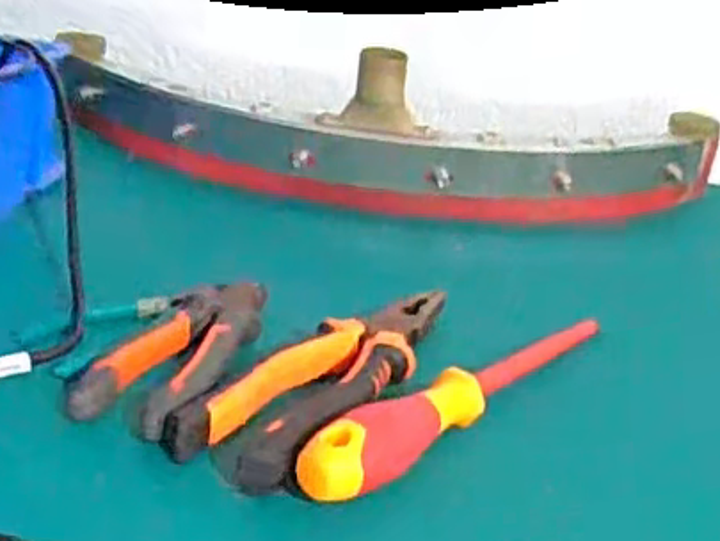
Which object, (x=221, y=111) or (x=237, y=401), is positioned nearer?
(x=237, y=401)

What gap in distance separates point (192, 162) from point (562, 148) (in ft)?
0.890

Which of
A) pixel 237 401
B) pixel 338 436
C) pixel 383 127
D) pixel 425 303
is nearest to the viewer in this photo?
pixel 338 436

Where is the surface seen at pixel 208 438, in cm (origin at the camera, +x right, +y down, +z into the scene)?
(-6.7, 7.4, 45.1)

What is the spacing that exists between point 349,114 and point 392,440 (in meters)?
0.330

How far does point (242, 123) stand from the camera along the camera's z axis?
747 mm

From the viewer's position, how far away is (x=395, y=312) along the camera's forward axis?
0.561 meters

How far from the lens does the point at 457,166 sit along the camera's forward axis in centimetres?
73.4

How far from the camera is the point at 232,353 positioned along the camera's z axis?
1.658ft

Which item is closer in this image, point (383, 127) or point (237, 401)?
point (237, 401)

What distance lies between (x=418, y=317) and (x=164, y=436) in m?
0.165

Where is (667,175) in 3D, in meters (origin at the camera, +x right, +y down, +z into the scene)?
(0.235, -0.073, 0.780)

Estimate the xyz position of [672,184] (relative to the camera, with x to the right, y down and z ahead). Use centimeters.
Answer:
(24.1, -6.6, 78.6)

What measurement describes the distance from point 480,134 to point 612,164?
105mm

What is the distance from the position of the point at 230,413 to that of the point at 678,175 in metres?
0.463

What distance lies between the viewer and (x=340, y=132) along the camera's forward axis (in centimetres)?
72.9

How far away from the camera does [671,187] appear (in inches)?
31.08

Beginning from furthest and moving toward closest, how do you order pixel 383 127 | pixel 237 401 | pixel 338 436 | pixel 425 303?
pixel 383 127 → pixel 425 303 → pixel 237 401 → pixel 338 436

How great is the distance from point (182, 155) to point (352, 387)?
1.083 feet

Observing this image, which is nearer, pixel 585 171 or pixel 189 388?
pixel 189 388

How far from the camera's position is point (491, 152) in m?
0.730

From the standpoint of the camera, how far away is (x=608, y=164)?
75.4 centimetres

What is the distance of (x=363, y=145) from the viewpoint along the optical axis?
2.400 feet
